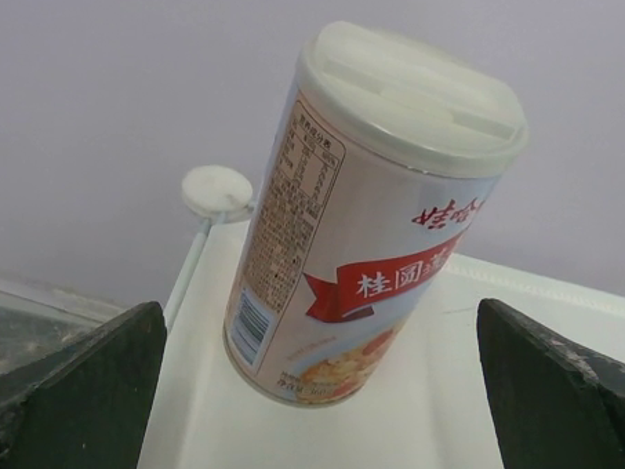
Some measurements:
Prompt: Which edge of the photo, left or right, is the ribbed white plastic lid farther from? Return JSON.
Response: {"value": "left"}

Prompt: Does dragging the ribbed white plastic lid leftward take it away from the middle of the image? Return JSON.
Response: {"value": "no"}

